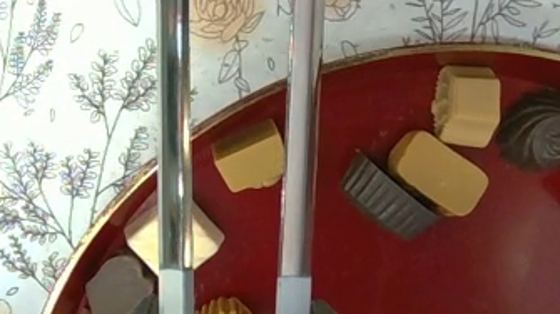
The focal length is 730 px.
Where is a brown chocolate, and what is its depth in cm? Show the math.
Position in the image: (540, 132)
Endpoints: (539, 91), (539, 171)
Apparent size = 171 - 91 = 80 px
Actual size ≈ 2.7 cm
Depth = focal length × actual size / apparent size = 730 × 2.7 / 80 = 24.6 cm
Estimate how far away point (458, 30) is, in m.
0.250
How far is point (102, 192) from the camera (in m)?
0.260
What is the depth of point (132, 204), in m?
0.239
